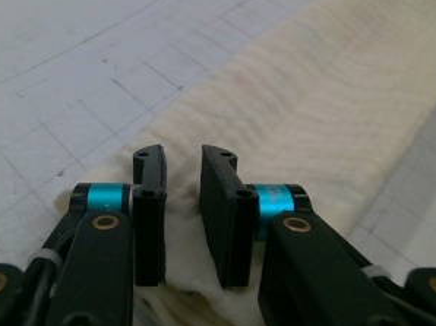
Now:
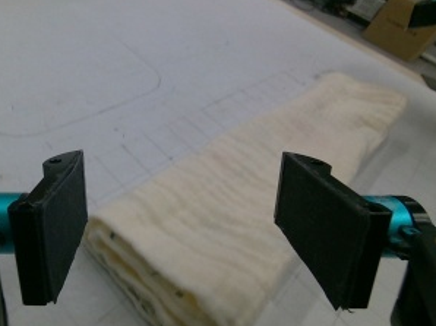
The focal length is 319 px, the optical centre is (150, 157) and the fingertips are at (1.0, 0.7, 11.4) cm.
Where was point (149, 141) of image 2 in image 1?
[150, 68]
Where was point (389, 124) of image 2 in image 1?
out of view
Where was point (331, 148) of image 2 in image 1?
[412, 47]
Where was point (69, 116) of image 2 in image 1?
[43, 53]
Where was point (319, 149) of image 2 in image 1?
[393, 52]
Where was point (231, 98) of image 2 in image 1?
out of view
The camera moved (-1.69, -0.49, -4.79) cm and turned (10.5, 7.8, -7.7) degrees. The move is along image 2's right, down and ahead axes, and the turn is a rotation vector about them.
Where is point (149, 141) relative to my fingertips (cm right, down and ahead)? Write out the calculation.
Same point in image 1: (150, 68)
Lens distortion: small
With the camera's turn undone = (150, 68) rotated by (-10.5, -7.8, 7.7) degrees = (115, 126)
Shift in x = 115 − 149 = -34 px
Pixels from centre = 115 − 150 = -35 px
Depth = (focal length × move right − pixels from centre × move ahead) ÷ shift = (319 × (-1.69) − (-35) × (-4.79)) ÷ (-34) = (-539.11 − 167.65) ÷ (-34) = -706.76 ÷ (-34) = 20.8 cm
Right of the camera = (x − centre x) × depth ÷ focal length = (149 − 150) × 20.8 ÷ 319 = -0.1 cm
Down from the camera = (y − centre y) × depth ÷ focal length = (141 − 157) × 20.8 ÷ 319 = -1.0 cm
From the fingertips = (right, down, depth) − fingertips = (-0.1, -1.0, 20.8) − (1.0, 0.7, 11.4) = (-1.1, -1.7, 9.4) cm
Between the fingers? no
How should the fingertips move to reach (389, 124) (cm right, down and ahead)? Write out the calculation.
Same point in image 1: out of view, so can't triangulate
Depth by eye ≈ 26.1 cm
Right of the camera ≈ 19.8 cm
Down from the camera ≈ -2.7 cm
From the fingertips = (right, down, depth) − fingertips = (19.8, -2.7, 26.1) − (1.0, 0.7, 11.4) = (18.8, -3.4, 14.7) cm
Between the fingers? no
